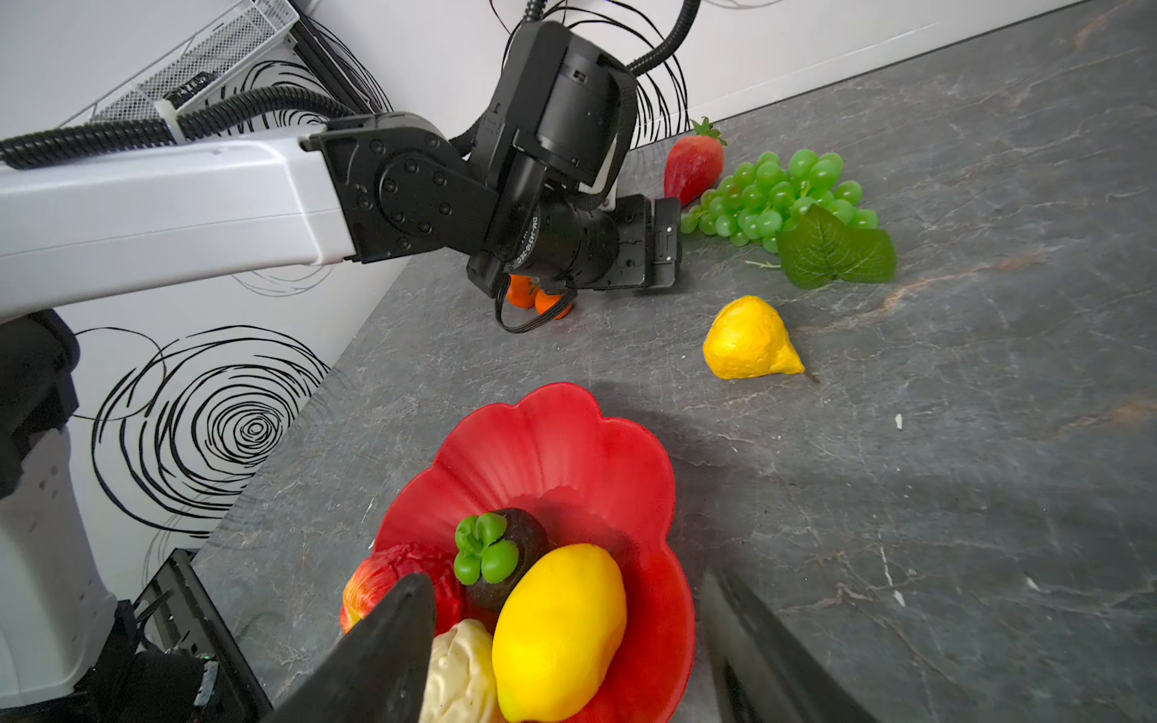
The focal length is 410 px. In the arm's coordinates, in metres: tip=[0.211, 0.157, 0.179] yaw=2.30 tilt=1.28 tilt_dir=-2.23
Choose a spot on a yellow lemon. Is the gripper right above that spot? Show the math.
Yellow lemon: at (560, 628)
Spot straight below the gripper: (737, 683)
Gap right in the picture ~ -0.065 m
Gap up in the picture ~ 0.019 m
Picture right, in the arm's axes = (cos(yaw), sin(yaw)) = (cos(2.30), sin(2.30)) = (-0.666, 0.746)
Picture up, in the arm's axes = (-sin(yaw), cos(yaw)) = (-0.746, -0.666)
Move = gap right * picture right + gap up * picture up = -0.065 * (-0.666, 0.746) + 0.019 * (-0.746, -0.666) = (0.029, -0.061) m
Target = tip + move = (0.211, 0.157) + (0.029, -0.061) = (0.240, 0.096) m
Distance to move = sqrt(0.029**2 + (-0.061)**2) = 0.068 m
Lined up (within 0.02 m)? 0.068 >= 0.02, so no
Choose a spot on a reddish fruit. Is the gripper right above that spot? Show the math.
Reddish fruit: at (696, 154)
Spot straight below the gripper: (737, 683)
Gap right in the picture ~ 0.089 m (as if seen from straight overhead; perspective puts the point's pixel left of the landing spot)
Gap up in the picture ~ 0.402 m
Picture right, in the arm's axes = (cos(yaw), sin(yaw)) = (cos(2.30), sin(2.30)) = (-0.666, 0.746)
Picture up, in the arm's axes = (-sin(yaw), cos(yaw)) = (-0.746, -0.666)
Move = gap right * picture right + gap up * picture up = 0.089 * (-0.666, 0.746) + 0.402 * (-0.746, -0.666) = (-0.359, -0.201) m
Target = tip + move = (0.211, 0.157) + (-0.359, -0.201) = (-0.148, -0.044) m
Distance to move = sqrt((-0.359)**2 + (-0.201)**2) = 0.411 m
Lined up (within 0.02 m)? 0.411 >= 0.02, so no
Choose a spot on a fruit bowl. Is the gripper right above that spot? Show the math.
Fruit bowl: at (540, 455)
Spot straight below the gripper: (737, 683)
Gap right in the picture ~ -0.111 m
Gap up in the picture ~ 0.146 m
Picture right, in the arm's axes = (cos(yaw), sin(yaw)) = (cos(2.30), sin(2.30)) = (-0.666, 0.746)
Picture up, in the arm's axes = (-sin(yaw), cos(yaw)) = (-0.746, -0.666)
Move = gap right * picture right + gap up * picture up = -0.111 * (-0.666, 0.746) + 0.146 * (-0.746, -0.666) = (-0.035, -0.180) m
Target = tip + move = (0.211, 0.157) + (-0.035, -0.180) = (0.176, -0.023) m
Distance to move = sqrt((-0.035)**2 + (-0.180)**2) = 0.183 m
Lined up (within 0.02 m)? 0.183 >= 0.02, so no
